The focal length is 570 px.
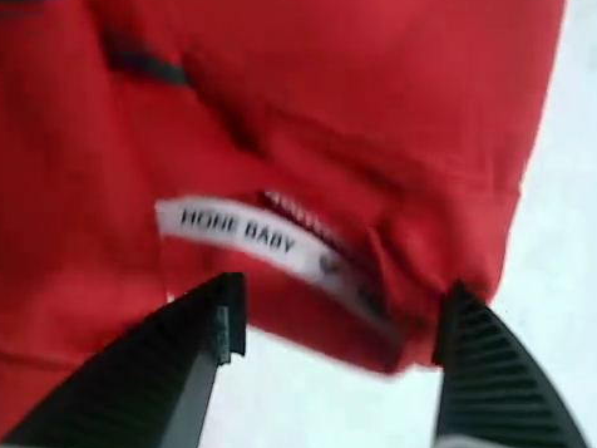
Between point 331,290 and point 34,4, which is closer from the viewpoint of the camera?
point 34,4

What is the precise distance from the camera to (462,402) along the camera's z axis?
0.092 meters

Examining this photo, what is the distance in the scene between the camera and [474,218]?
5.00 inches

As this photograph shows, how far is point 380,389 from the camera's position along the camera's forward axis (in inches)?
6.83

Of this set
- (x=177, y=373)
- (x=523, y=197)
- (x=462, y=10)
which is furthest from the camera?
(x=523, y=197)

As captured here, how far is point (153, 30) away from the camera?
0.372 feet

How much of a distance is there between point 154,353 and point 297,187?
4.7cm

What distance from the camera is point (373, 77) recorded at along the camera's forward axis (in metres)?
0.120

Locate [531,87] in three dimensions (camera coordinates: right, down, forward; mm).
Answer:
(50, -29, 126)

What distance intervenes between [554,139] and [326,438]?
110 millimetres

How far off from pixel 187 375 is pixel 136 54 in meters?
0.065

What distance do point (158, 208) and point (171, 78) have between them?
28 millimetres

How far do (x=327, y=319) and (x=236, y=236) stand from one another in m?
0.028

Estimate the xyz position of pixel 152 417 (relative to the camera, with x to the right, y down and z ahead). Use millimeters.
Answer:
(-22, 30, 87)

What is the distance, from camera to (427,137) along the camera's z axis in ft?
0.404

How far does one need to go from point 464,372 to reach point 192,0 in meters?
0.087

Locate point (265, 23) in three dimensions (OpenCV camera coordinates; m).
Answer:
(-0.007, -0.041, 0.115)

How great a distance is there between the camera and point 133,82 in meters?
0.118

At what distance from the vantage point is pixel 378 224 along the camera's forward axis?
128mm

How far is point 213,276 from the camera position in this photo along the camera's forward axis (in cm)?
13.0

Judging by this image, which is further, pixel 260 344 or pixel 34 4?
pixel 260 344

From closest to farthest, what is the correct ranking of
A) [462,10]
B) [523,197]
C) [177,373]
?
[177,373] < [462,10] < [523,197]
